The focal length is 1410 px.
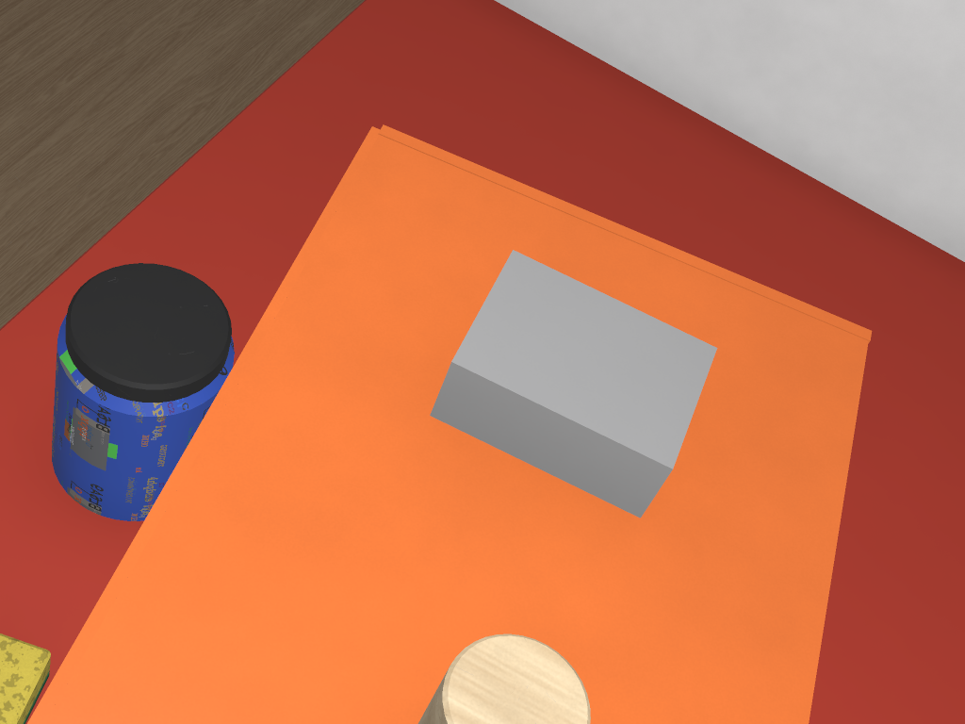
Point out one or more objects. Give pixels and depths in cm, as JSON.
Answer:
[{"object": "jar", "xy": [135, 383], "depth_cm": 69.3}]

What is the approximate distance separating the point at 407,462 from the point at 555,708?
0.366ft

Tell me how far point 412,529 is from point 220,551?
0.060m

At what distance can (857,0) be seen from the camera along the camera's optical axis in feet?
3.371

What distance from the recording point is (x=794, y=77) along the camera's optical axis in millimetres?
1090

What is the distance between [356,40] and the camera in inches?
43.11

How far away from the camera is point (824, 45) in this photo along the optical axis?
106.2cm

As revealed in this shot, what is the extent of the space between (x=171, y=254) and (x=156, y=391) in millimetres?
237

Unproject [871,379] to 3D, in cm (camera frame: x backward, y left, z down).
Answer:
(-101.5, -28.0, 1.3)

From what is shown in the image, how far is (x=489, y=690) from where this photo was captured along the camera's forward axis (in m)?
0.363

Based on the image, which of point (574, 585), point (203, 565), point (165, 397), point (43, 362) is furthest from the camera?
point (43, 362)

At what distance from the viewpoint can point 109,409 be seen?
70.4 centimetres

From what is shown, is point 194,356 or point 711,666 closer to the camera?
point 711,666

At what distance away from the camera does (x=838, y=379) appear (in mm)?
525

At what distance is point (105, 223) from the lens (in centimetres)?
203.3

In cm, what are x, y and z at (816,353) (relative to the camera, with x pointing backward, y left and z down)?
(-53.1, -12.6, -0.3)

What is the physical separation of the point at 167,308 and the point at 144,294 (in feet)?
0.047
